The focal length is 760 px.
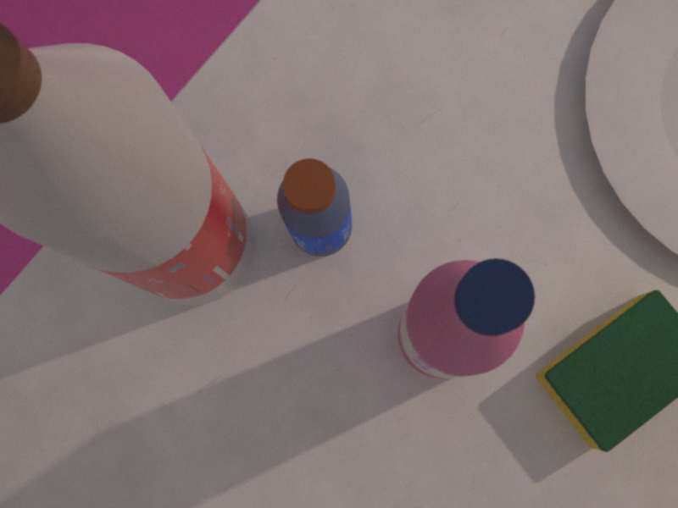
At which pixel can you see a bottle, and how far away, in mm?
(315, 207), 428 mm

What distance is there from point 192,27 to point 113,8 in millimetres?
174

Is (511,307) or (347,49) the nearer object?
(511,307)

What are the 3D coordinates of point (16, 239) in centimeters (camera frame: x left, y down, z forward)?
(63.5, -2.9, 148.8)

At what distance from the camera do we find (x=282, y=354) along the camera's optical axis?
52.9 centimetres

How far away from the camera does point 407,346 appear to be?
0.451 meters

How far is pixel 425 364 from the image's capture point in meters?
0.420

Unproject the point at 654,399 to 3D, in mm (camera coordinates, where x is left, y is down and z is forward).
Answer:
(-201, 93, 483)

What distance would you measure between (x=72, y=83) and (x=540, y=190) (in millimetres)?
363

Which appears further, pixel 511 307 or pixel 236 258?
pixel 236 258

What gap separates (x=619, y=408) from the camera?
1.583ft

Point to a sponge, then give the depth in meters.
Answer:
[618, 372], 0.486 meters

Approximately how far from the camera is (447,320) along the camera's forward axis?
0.347 m

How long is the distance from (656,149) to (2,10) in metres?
1.458

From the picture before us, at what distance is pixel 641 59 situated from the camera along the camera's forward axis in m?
0.546

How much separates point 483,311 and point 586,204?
0.902 feet

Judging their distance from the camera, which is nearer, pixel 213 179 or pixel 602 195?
pixel 213 179

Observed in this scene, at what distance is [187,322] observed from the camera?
0.535m

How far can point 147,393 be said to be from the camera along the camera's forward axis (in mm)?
527
